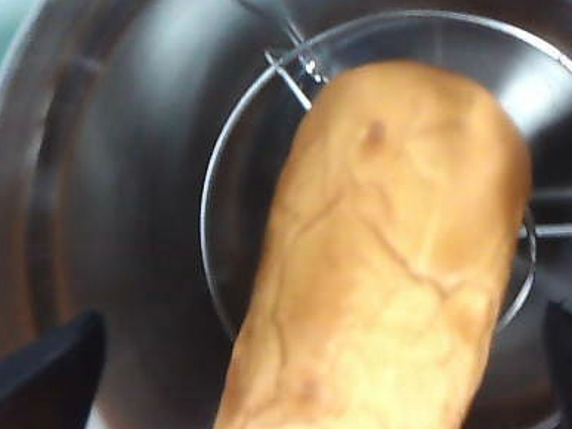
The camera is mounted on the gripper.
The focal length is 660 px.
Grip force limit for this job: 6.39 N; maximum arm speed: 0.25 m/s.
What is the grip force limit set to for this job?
6.39 N
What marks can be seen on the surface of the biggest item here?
Crack-like lines and darker spots
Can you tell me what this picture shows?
A long, rounded orange-brown object, possibly a sweet potato or a bread roll, is seen up close above a shiny metal pan or bowl with a round wire rack in it, with dark gripper tips at the edges.
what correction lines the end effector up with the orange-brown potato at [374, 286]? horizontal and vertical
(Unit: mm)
7 right and 15 up
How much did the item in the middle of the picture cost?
I can't tell its price from the photo.
